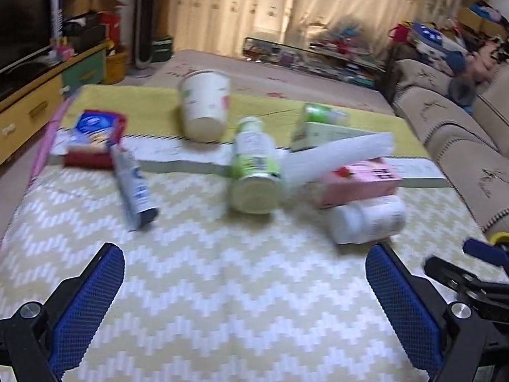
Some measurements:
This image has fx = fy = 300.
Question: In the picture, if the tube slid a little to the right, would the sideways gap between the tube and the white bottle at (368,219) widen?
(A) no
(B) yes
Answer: A

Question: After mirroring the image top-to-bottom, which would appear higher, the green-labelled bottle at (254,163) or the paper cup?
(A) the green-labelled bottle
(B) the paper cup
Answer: A

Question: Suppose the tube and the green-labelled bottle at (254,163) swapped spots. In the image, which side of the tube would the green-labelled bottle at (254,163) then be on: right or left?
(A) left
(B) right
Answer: A

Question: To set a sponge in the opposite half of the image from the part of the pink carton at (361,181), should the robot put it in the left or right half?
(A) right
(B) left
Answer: B

